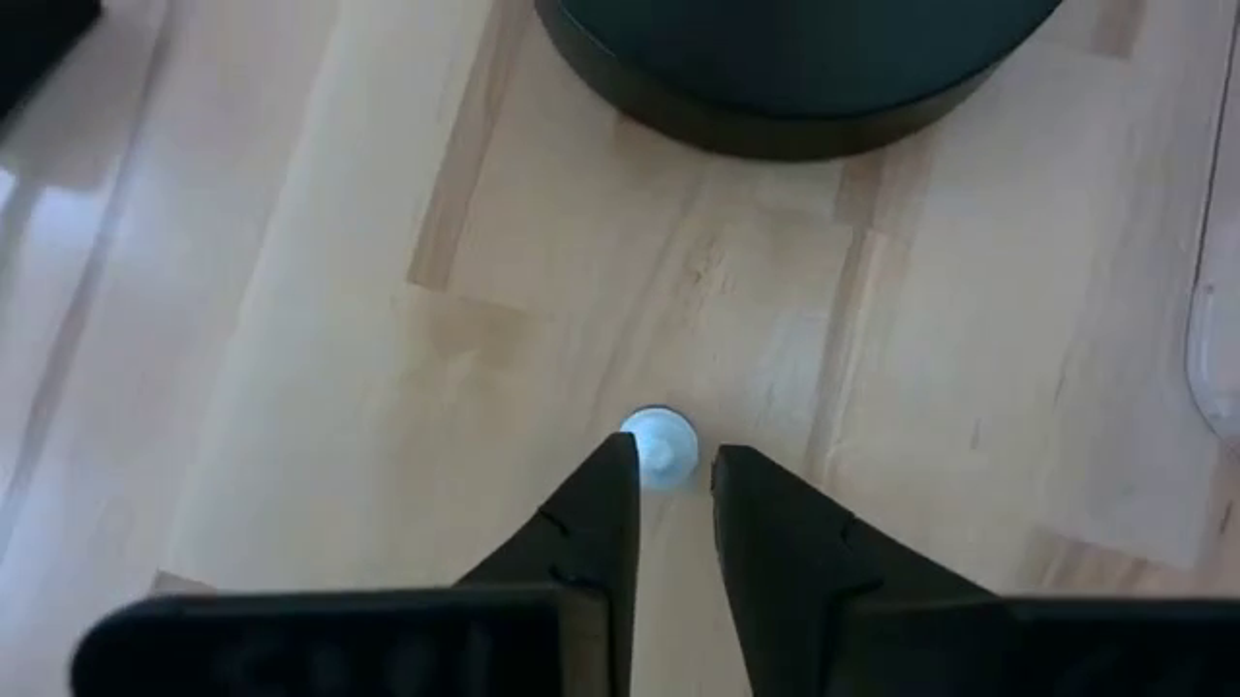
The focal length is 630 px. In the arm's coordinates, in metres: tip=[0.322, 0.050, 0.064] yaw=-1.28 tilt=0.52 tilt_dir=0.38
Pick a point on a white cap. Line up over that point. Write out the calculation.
White cap: pixel (661, 430)
Going straight down, the gripper lands at: (676, 463)
Offset right in the picture ~ -0.004 m
Offset up in the picture ~ 0.008 m
Picture right, in the arm's axes = (cos(yaw), sin(yaw)) = (cos(-1.28), sin(-1.28)) = (0.287, -0.958)
Picture up, in the arm's axes = (-sin(yaw), cos(yaw)) = (0.958, 0.287)
Move = offset right * picture right + offset up * picture up = -0.004 * (0.287, -0.958) + 0.008 * (0.958, 0.287) = (0.007, 0.006) m
Target = tip + move = (0.322, 0.050) + (0.007, 0.006) = (0.329, 0.056) m
Distance to move = sqrt(0.007**2 + 0.006**2) = 0.009 m
Lined up before the move (within 0.02 m)? 0.009 < 0.02, so yes
